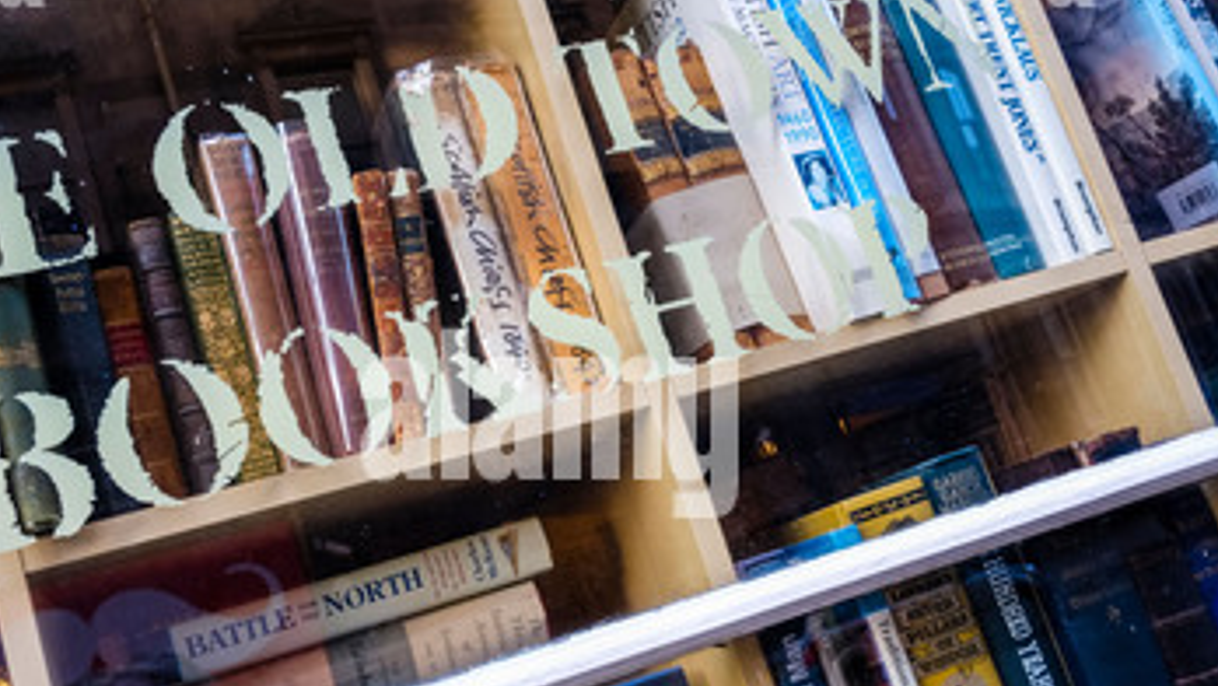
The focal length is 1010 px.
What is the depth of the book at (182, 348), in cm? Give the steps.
Endpoints: (140, 218), (207, 487)
True size ≈ 19.3 cm
Size in pixels = √((207 - 140)² + (487 - 218)²) = 277 px
Depth = focal length × true size / size in pixels = 1010 × 19.3 / 277 = 70.4 cm
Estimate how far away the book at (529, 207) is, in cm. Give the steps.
Endpoints: (477, 63), (593, 386)
True size ≈ 26.2 cm
Size in pixels = √((593 - 477)² + (386 - 63)²) = 343 px
Depth = focal length × true size / size in pixels = 1010 × 26.2 / 343 = 77.1 cm
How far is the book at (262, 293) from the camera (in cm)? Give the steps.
Endpoints: (228, 134), (304, 436)
True size ≈ 21.9 cm
Size in pixels = √((304 - 228)² + (436 - 134)²) = 311 px
Depth = focal length × true size / size in pixels = 1010 × 21.9 / 311 = 71.1 cm
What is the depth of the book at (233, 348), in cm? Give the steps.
Endpoints: (193, 228), (260, 479)
True size ≈ 18.1 cm
Size in pixels = √((260 - 193)² + (479 - 228)²) = 260 px
Depth = focal length × true size / size in pixels = 1010 × 18.1 / 260 = 70.3 cm
